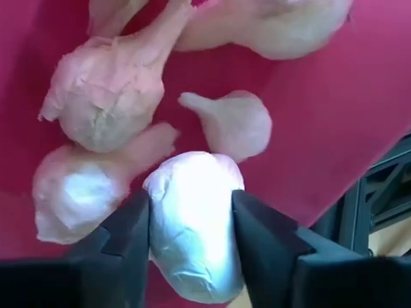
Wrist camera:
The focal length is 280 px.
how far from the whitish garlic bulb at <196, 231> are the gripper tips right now around 0.025 m
